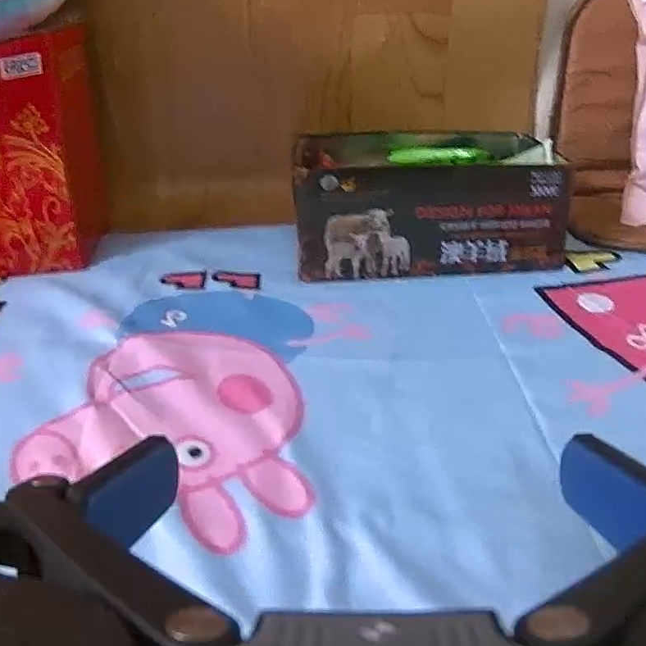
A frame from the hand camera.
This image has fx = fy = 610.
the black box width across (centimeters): 20
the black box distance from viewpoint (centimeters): 42
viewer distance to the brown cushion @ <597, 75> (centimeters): 54
